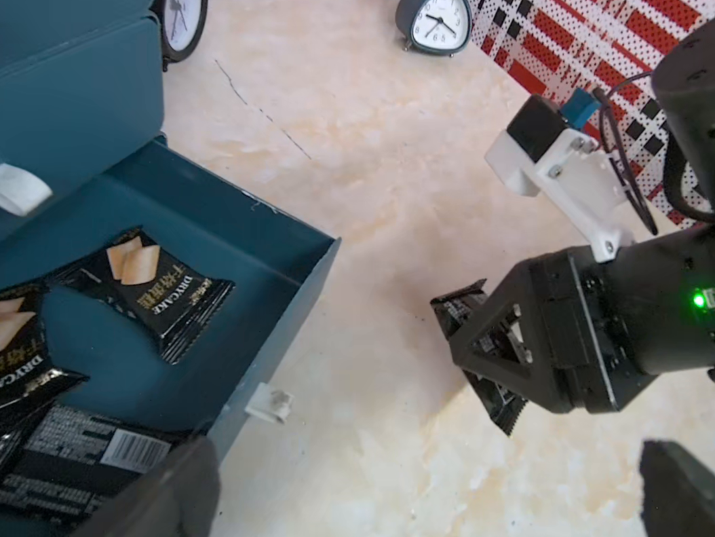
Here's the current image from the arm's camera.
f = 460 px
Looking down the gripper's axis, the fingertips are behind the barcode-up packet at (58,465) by 7.7 cm.
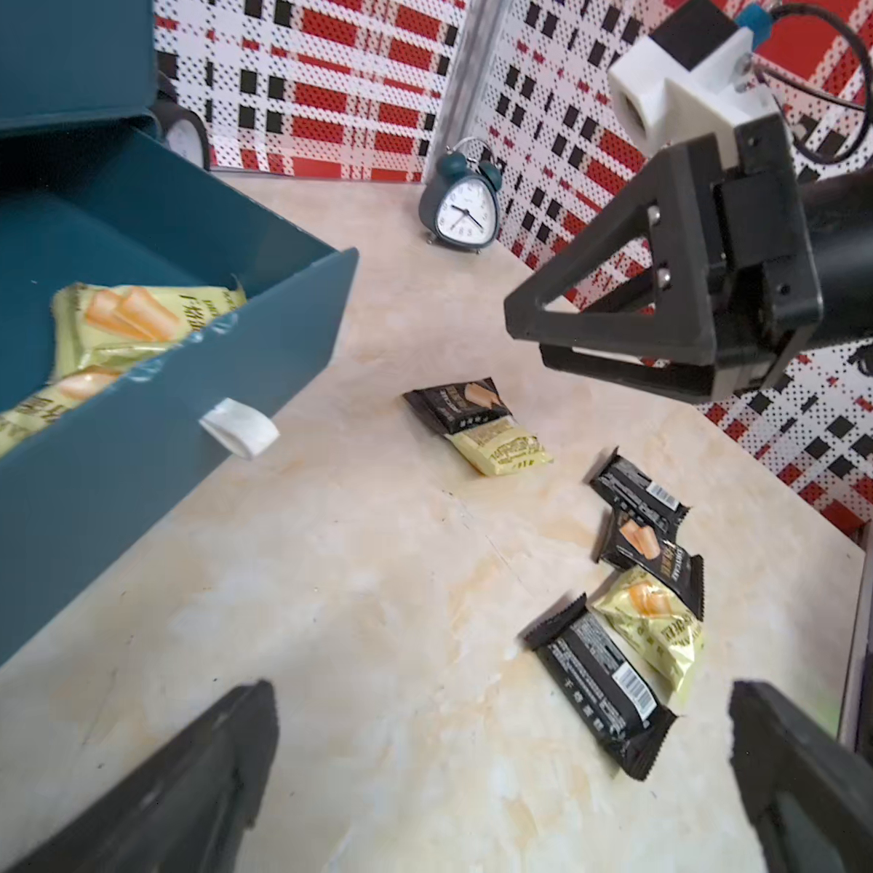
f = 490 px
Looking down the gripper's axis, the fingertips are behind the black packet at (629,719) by 11.1 cm.
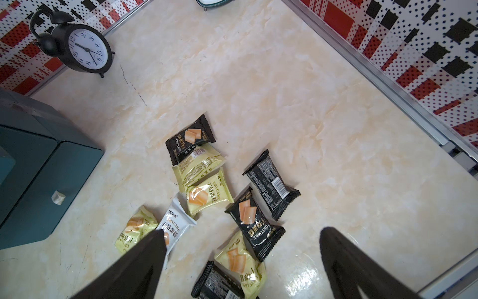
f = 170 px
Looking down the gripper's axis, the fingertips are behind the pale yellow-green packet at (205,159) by 17.2 cm.
